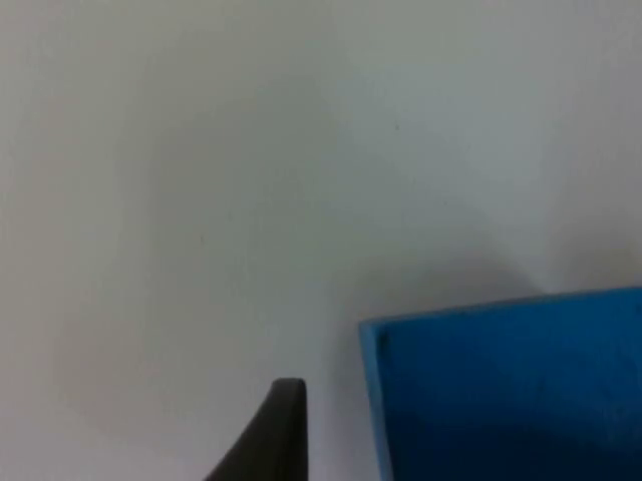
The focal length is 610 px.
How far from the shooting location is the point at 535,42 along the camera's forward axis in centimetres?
16.8

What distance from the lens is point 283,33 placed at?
16.9 cm

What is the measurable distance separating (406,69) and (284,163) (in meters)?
0.04

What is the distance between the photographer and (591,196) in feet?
0.53

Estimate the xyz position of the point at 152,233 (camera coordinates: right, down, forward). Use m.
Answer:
(-0.045, -0.005, 0.162)

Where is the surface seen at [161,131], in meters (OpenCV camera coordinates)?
(-0.044, -0.032, 0.166)

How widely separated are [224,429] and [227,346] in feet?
0.07

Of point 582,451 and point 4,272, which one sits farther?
point 4,272

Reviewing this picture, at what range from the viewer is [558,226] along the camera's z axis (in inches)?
6.32

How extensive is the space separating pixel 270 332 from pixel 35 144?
0.264 ft

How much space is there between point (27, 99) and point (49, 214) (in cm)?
3.3

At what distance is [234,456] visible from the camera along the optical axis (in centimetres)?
8.5

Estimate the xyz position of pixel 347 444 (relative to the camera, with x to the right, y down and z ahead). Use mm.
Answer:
(6, 48, 153)

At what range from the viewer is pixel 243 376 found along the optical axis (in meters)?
0.16

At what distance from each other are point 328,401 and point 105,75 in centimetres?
10.5

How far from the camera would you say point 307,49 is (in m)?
0.17

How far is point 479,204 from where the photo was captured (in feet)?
0.53

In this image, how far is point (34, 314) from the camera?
159 millimetres

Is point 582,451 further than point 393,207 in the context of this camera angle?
No

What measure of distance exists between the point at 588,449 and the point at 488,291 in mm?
57

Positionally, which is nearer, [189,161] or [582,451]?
[582,451]
